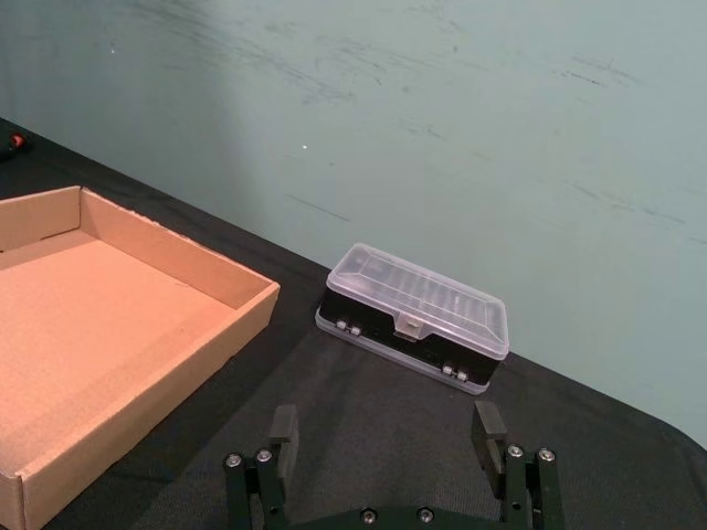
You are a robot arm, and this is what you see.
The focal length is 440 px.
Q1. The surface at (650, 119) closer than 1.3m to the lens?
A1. yes

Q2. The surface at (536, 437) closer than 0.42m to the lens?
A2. yes

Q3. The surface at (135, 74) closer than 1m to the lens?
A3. yes

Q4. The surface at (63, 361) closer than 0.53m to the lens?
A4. yes

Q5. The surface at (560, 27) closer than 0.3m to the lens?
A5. no

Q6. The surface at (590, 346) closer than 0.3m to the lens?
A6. no

